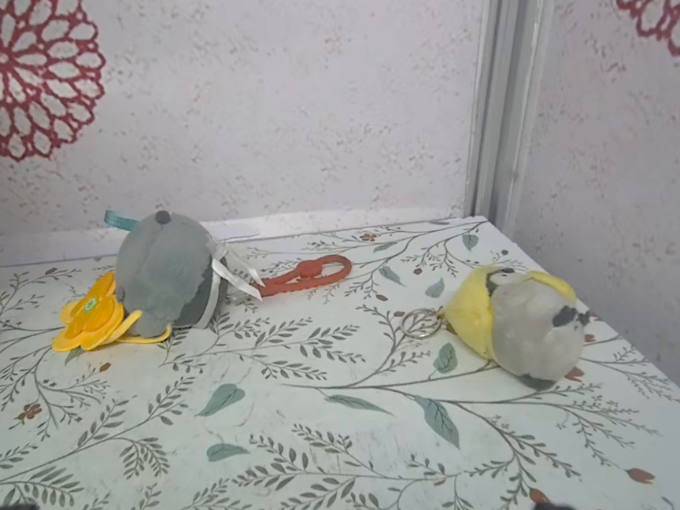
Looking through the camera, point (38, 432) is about 29.6 cm away.
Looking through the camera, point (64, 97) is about 45.4 cm away.
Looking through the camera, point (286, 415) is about 31.5 cm away.
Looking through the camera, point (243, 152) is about 51.7 cm away.
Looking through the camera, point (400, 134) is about 55.5 cm away.
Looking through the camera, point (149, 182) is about 50.4 cm away.
